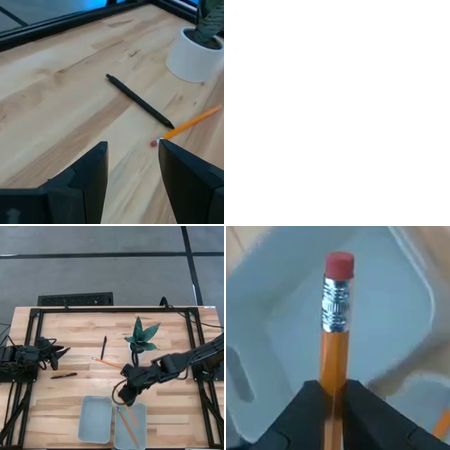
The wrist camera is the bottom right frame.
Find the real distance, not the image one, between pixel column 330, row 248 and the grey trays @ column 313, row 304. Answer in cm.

Just about 5.5 cm.

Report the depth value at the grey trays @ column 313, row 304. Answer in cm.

It's roughly 35.9 cm from the lens.

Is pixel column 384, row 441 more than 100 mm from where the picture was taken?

No

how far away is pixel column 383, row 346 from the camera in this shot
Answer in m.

Somewhere near 0.318 m.

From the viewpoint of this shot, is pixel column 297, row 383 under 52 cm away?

Yes

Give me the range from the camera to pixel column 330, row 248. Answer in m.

It's about 0.342 m away.

